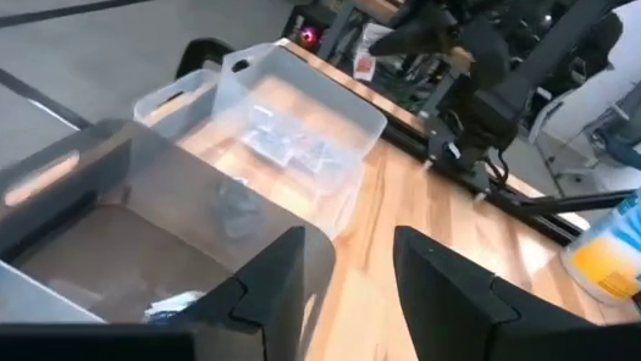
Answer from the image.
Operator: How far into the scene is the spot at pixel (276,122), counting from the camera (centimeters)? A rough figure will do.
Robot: 53 centimeters
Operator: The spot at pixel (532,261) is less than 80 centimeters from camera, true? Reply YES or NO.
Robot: YES
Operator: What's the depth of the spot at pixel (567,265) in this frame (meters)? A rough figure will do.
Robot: 0.63 meters
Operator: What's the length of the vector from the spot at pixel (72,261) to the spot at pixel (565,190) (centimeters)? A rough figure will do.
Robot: 415 centimeters
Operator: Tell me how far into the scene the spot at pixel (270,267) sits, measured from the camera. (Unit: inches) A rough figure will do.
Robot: 3 inches
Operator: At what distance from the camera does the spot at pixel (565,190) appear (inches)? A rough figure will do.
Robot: 143 inches
